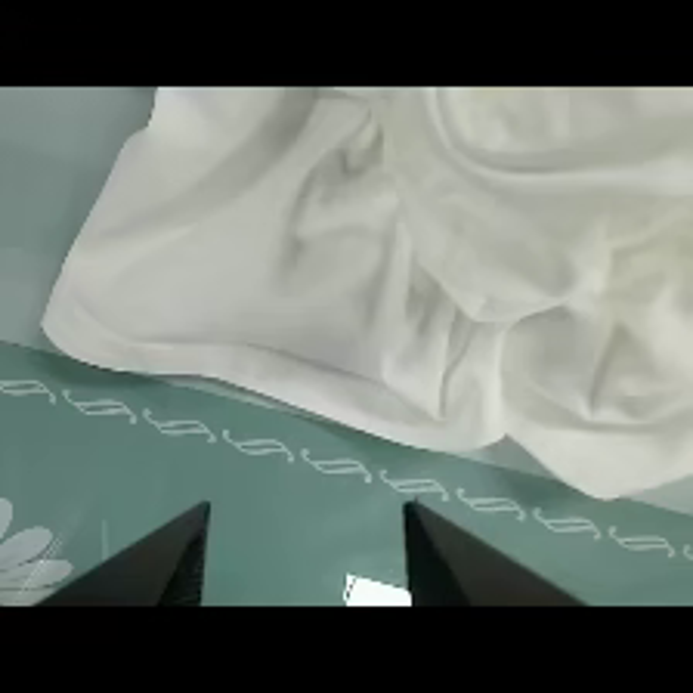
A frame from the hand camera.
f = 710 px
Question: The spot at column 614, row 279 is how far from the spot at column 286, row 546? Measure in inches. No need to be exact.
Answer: 7 inches.

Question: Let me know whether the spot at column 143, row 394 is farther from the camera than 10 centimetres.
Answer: Yes.

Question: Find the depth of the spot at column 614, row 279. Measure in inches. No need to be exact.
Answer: 11 inches.

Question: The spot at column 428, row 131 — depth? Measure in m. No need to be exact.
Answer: 0.26 metres.

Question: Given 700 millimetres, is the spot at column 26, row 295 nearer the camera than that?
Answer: Yes.

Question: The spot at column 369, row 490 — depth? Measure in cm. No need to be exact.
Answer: 32 centimetres.

